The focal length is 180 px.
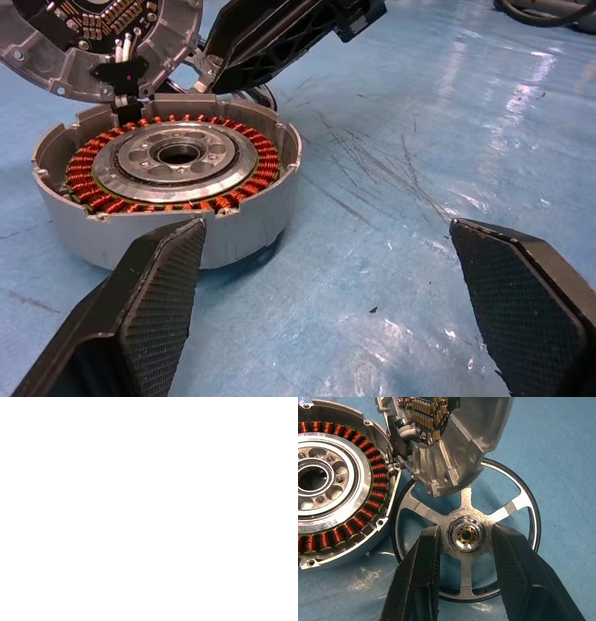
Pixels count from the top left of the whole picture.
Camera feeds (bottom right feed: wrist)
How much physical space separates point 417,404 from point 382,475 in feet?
0.15

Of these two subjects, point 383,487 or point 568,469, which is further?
point 568,469

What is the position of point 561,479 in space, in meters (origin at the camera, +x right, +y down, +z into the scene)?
(0.112, -0.030, 0.174)

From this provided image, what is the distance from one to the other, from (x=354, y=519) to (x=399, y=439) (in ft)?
0.16

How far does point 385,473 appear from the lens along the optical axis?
0.361ft

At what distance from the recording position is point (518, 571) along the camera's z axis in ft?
0.21

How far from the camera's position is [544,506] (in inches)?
6.26

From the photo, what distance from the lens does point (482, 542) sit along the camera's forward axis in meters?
0.10

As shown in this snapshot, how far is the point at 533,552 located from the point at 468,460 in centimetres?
4.1

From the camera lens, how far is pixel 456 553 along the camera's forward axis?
0.10m

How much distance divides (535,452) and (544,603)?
6.19 inches

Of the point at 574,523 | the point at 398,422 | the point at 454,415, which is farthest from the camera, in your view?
the point at 574,523

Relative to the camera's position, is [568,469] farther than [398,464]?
Yes

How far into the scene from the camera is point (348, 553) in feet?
0.30

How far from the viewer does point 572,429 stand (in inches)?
7.96

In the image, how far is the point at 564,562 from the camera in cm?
14.6

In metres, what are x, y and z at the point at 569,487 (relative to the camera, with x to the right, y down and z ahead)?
(0.118, -0.021, 0.172)

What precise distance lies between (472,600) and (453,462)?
0.07 m

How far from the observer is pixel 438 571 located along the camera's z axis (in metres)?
0.07

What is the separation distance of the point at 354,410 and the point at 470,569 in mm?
116

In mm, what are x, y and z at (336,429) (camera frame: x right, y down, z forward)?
(-67, -50, 112)

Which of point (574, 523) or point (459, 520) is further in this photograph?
point (574, 523)

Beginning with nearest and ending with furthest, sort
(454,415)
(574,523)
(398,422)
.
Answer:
(454,415), (398,422), (574,523)
